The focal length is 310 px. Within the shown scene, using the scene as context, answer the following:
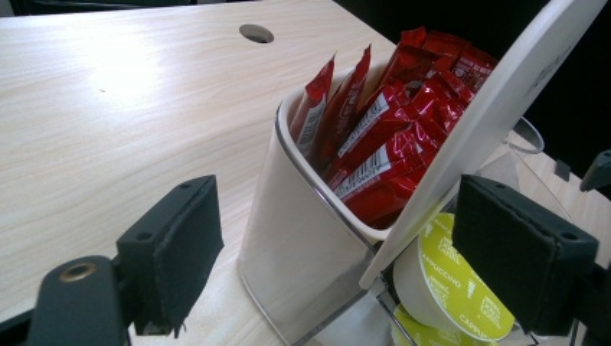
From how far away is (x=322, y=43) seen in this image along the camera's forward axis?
0.48 meters

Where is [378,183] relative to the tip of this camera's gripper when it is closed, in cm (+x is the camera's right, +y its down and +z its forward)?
(1.8, -0.3, 0.5)

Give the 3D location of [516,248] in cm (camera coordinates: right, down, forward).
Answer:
(4.6, 1.6, 6.7)

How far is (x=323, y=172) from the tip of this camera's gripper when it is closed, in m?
0.05

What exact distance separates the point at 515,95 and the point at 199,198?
0.08 meters

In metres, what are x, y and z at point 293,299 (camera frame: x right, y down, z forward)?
(-0.007, 0.066, 0.164)

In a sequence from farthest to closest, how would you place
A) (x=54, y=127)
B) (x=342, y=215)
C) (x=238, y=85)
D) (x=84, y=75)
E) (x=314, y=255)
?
1. (x=238, y=85)
2. (x=84, y=75)
3. (x=54, y=127)
4. (x=314, y=255)
5. (x=342, y=215)

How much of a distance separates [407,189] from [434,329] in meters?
0.08

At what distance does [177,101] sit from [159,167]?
86mm

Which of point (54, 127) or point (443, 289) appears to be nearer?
point (443, 289)

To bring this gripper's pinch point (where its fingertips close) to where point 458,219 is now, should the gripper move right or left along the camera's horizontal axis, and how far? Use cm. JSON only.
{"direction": "right", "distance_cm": 3.4}

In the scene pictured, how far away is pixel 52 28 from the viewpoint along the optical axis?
31.9cm

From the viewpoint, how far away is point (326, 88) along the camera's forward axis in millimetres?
119

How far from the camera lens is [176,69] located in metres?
0.34

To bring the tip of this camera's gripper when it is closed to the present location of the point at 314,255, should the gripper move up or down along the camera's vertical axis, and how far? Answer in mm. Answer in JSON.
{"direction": "down", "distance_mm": 27}

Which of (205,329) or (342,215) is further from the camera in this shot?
(205,329)

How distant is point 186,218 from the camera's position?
0.07m

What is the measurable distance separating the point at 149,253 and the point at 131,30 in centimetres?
38.3

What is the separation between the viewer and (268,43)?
16.99 inches

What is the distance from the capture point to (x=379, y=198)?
119mm

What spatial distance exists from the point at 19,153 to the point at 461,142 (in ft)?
0.95

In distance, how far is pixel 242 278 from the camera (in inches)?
8.41

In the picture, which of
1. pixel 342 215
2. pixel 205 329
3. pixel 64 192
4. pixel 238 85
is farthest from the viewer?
pixel 238 85

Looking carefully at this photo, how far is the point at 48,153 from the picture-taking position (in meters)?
0.23

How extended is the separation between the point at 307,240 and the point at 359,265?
0.092 feet

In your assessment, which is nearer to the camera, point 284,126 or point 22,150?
point 284,126

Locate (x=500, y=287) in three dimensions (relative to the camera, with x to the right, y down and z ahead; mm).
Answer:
(46, 27, 73)
